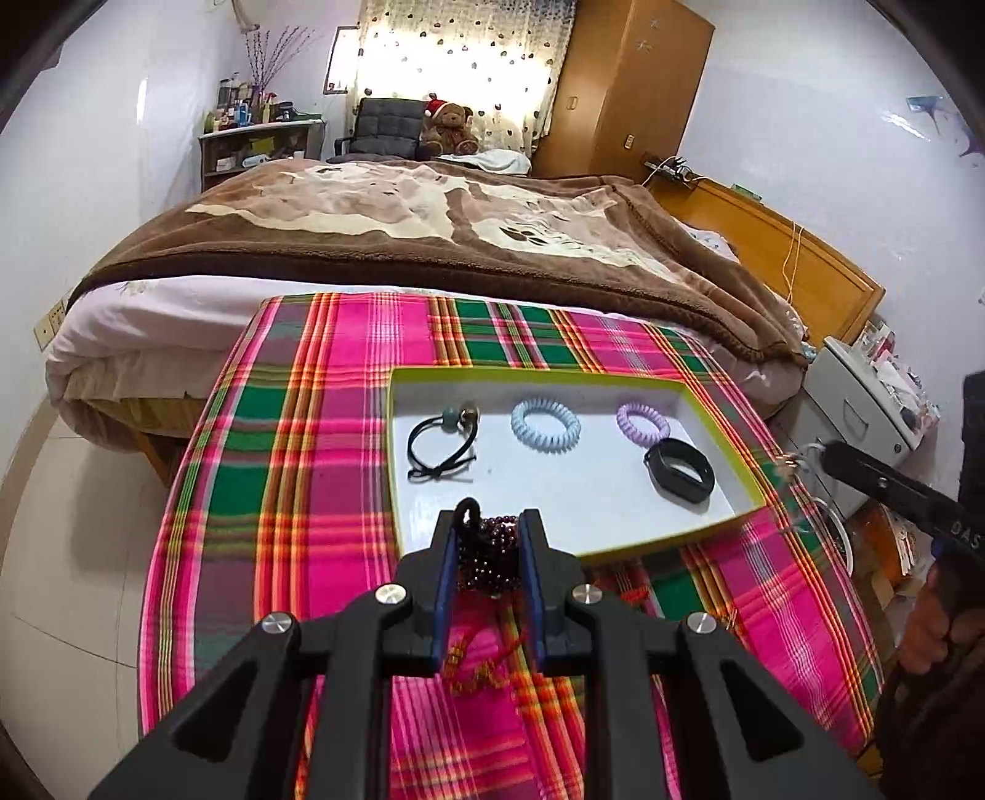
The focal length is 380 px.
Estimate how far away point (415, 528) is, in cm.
21.1
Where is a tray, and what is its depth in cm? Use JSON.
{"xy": [600, 504], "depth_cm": 25.1}
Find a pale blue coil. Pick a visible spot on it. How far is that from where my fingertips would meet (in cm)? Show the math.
Where the fingertips would meet: at (485, 522), depth ≈ 13.1 cm
Pale blue coil: at (548, 442), depth ≈ 27.4 cm
Ahead = object depth - fingertip depth = 27.4 - 13.1 = 14.3 cm
Right of the fingertips ≈ 4.6 cm
Down from the fingertips ≈ -2.1 cm
Straight-line distance = √(ahead² + right² + down²) = √(14.3² + 4.6² + (-2.1)²) = 15.2 cm
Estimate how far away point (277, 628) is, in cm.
6.4
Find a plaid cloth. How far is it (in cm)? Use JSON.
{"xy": [278, 517], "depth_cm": 19.2}
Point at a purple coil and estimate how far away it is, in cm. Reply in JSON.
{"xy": [638, 409], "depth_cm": 33.2}
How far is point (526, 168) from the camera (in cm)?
200.7
